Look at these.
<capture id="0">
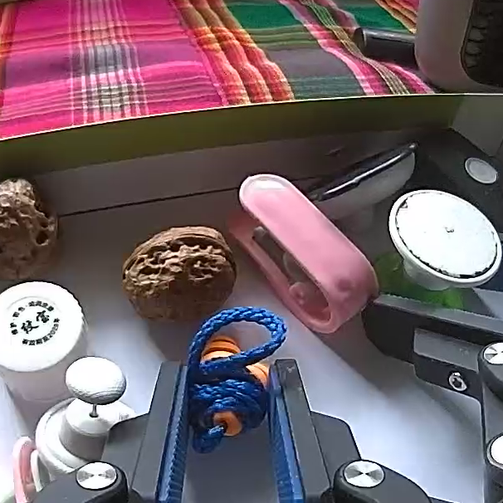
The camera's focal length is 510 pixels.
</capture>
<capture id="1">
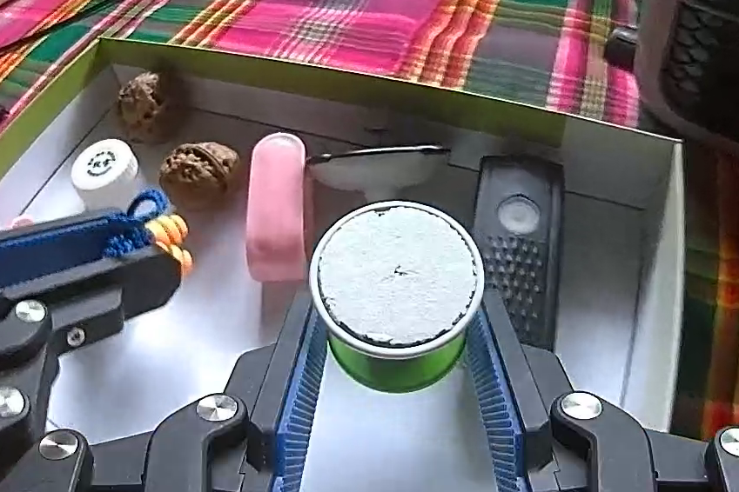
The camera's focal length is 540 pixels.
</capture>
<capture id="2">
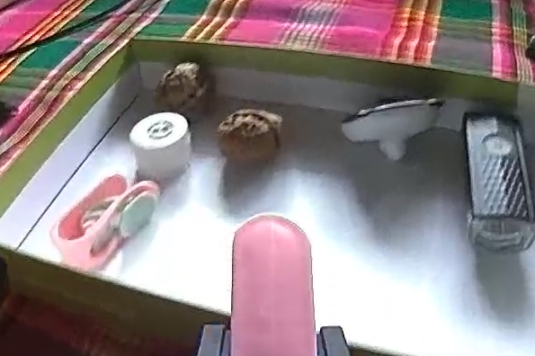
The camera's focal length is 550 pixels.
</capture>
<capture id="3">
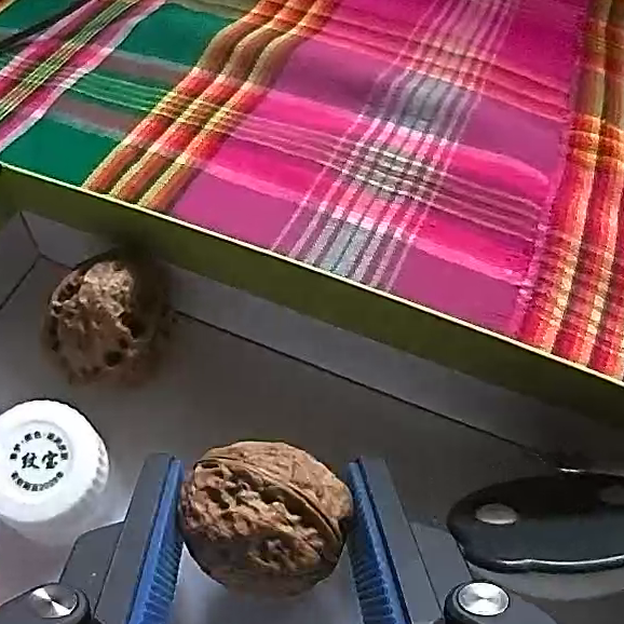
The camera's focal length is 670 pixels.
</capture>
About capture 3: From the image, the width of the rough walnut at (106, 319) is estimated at 0.027 m.
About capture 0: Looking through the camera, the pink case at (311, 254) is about 0.133 m away.
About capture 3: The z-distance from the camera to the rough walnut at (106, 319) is 0.132 m.
